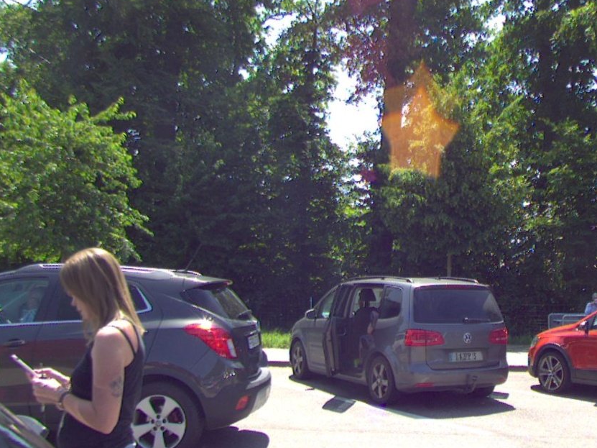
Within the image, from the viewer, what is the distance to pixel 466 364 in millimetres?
8612

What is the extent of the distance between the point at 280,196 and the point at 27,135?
36.6 ft

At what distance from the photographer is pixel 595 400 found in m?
9.02

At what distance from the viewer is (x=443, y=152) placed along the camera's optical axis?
17602 millimetres

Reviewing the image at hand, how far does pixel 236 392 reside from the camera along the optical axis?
6.11 m

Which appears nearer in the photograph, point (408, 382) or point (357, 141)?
point (408, 382)

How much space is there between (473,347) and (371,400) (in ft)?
4.93

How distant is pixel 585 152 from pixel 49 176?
17.6 m

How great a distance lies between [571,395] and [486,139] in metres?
9.62

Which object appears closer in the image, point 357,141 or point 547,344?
point 547,344

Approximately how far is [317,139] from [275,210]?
10.3ft

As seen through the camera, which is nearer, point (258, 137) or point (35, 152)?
point (35, 152)

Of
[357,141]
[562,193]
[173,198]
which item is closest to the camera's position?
[562,193]

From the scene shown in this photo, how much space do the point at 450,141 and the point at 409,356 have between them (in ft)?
36.3

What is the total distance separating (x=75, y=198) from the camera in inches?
731

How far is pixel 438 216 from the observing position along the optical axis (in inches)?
687

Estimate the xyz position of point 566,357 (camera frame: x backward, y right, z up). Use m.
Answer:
(-9.69, 3.80, -1.81)

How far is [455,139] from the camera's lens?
18.7 m

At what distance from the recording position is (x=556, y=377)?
32.3 ft

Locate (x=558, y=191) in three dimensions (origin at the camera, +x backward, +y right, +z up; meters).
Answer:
(-24.62, 9.18, 1.12)

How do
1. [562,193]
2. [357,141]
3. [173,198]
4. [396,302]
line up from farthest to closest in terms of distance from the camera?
[357,141]
[173,198]
[562,193]
[396,302]

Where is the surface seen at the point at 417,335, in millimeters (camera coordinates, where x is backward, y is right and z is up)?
(-8588, 1465, -1307)

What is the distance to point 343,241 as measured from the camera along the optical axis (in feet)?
103
